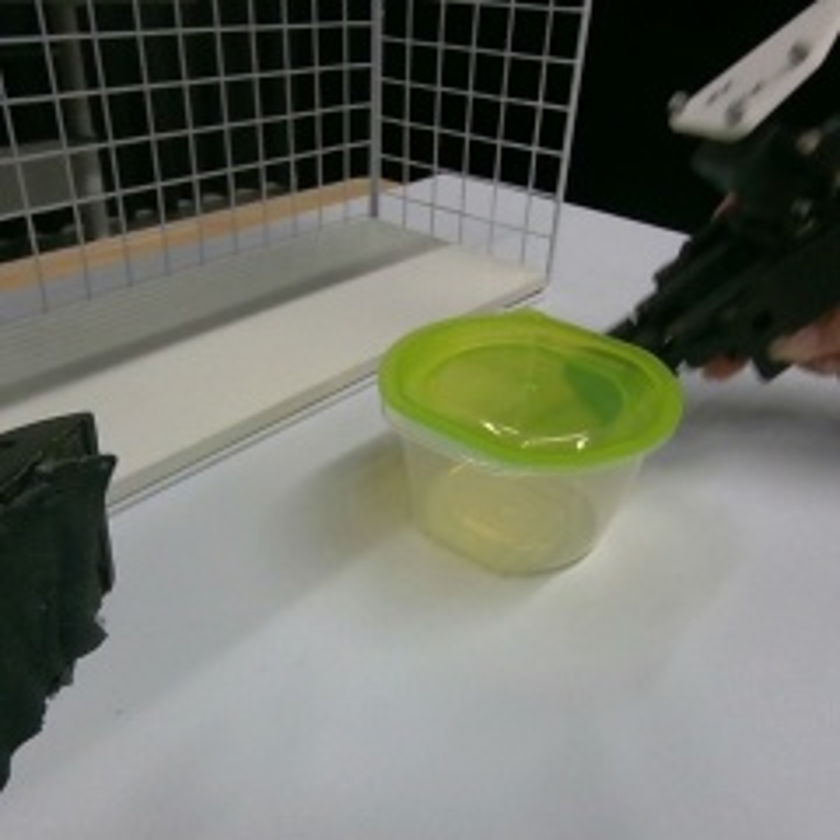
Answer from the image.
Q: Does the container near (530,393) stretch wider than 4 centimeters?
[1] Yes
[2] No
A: 1
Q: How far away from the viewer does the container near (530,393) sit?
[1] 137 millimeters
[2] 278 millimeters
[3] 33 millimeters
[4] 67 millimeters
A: 2
